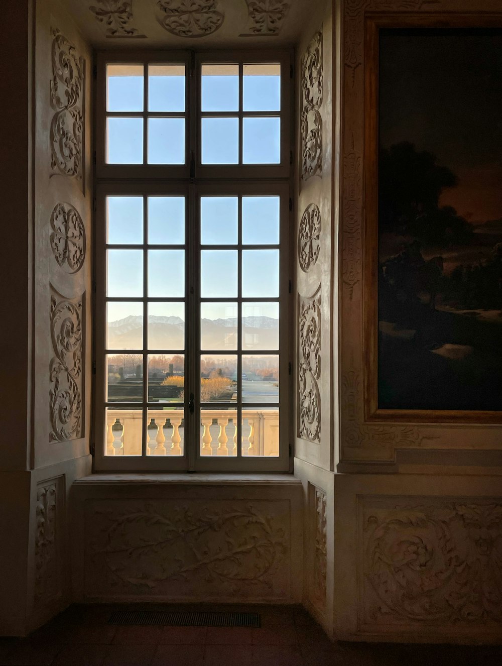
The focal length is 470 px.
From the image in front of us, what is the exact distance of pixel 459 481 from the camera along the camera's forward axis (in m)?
2.60

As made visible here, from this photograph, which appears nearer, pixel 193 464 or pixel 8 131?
pixel 8 131

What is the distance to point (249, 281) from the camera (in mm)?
3270

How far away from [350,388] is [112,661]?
6.15 ft

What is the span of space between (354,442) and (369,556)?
64 cm

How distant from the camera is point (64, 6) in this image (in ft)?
9.62

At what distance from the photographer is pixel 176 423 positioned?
3.25m

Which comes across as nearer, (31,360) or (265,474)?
(31,360)

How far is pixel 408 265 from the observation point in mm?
2666

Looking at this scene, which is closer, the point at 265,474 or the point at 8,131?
the point at 8,131

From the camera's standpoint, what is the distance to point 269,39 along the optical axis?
10.5ft

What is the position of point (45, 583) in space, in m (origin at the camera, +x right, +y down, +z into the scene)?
(-1.20, 1.46, 2.75)

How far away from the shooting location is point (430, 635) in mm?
2596

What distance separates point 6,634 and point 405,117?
3.63m

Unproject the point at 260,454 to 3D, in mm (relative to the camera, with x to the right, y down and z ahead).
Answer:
(63, 829, 3207)

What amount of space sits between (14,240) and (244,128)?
1.71 metres

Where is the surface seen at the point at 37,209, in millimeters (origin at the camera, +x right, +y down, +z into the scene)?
(-1231, -710, 2715)

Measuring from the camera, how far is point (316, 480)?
284 cm

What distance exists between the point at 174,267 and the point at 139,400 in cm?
95

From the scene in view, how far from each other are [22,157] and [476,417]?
2925 millimetres

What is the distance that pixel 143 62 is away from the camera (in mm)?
3297
